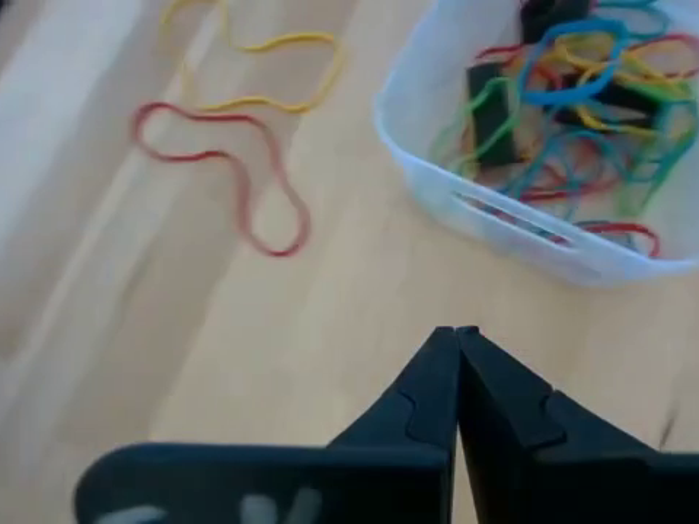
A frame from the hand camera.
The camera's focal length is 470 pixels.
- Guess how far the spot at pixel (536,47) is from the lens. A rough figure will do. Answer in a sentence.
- Measured from the camera, the spot at pixel (536,47) is 247 mm away.
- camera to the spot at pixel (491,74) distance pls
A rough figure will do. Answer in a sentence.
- The spot at pixel (491,74) has a depth from the camera of 249 mm.
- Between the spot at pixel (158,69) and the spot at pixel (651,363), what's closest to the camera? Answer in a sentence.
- Of the spot at pixel (158,69) and the spot at pixel (651,363), nearest the camera position is the spot at pixel (651,363).
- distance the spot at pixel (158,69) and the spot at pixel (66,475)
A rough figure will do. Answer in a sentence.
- A straight line from the spot at pixel (158,69) to the spot at pixel (66,475) would be 243 mm long.
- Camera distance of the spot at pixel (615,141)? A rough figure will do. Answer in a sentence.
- From the lens, the spot at pixel (615,141) is about 237 mm away.
